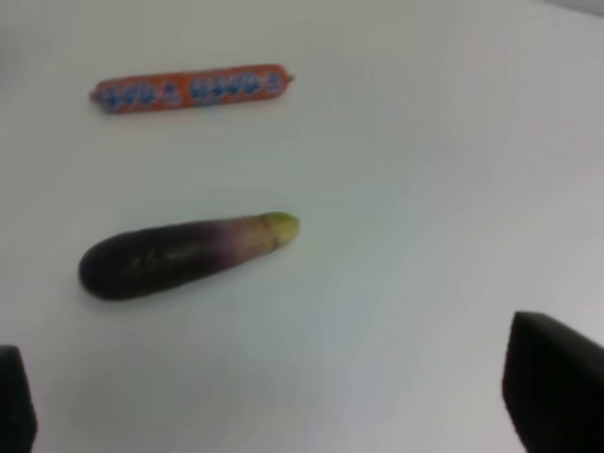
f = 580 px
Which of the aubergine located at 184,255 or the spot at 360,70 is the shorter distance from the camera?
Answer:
aubergine located at 184,255
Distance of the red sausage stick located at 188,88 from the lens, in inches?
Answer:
19.9
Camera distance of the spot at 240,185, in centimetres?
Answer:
47.7
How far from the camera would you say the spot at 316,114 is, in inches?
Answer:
20.4
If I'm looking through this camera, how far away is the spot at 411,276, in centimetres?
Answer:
43.0
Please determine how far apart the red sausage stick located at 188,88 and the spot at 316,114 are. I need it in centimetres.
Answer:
11.4
